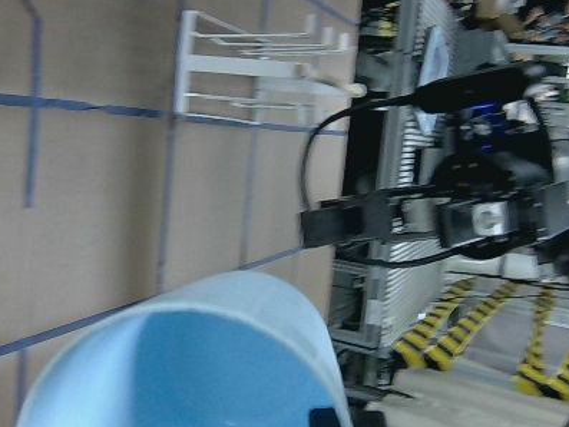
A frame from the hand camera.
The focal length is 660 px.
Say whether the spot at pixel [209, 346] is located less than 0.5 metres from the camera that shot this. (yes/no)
Yes.
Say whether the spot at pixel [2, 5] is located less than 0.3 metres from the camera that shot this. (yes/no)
No.
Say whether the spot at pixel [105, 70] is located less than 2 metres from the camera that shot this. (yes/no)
Yes.
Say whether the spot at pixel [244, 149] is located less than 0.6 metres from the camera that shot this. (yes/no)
No.
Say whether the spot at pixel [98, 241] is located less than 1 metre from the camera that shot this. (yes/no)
Yes.
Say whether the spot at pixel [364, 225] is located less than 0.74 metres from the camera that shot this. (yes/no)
Yes.
